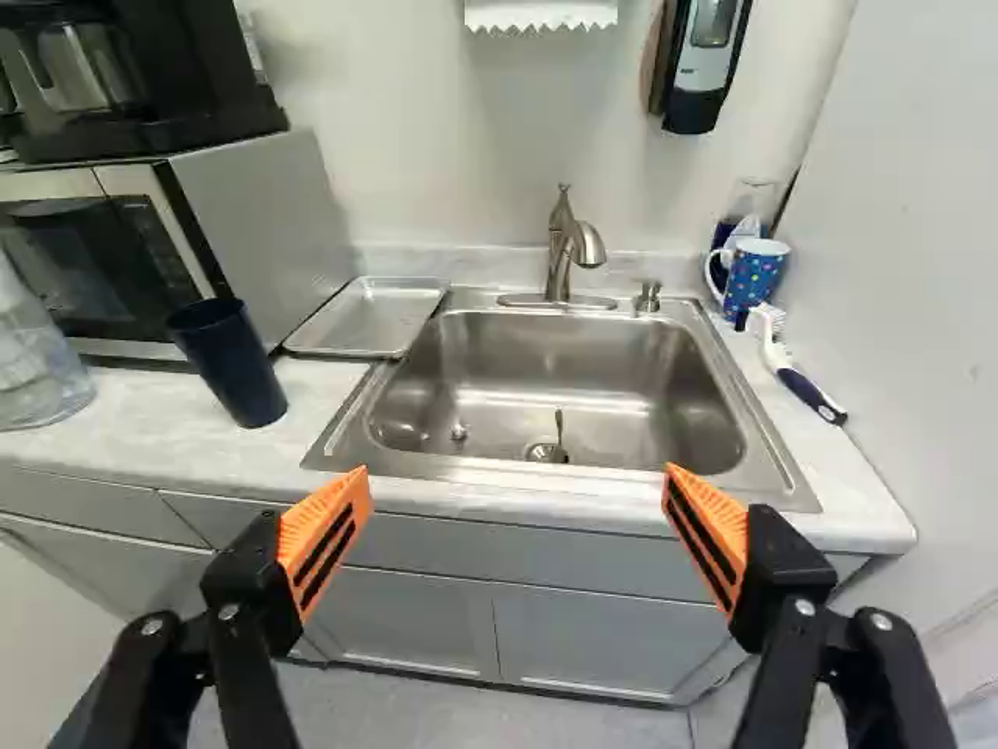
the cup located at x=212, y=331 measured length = 6.6 inches
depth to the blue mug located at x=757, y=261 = 23.9 inches
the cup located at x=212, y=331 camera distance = 15.8 inches
